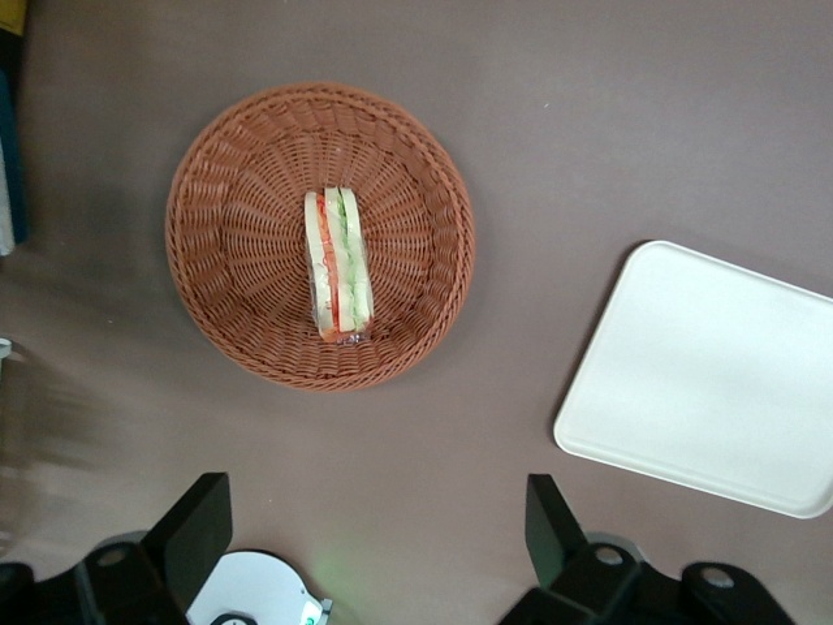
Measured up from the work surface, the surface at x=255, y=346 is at four centimetres.
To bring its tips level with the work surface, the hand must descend forty centimetres.
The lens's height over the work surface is fifty-four centimetres.
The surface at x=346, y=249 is eight centimetres above the work surface.
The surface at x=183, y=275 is five centimetres above the work surface.
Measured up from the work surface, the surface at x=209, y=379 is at zero centimetres.
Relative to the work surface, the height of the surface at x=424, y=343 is six centimetres.
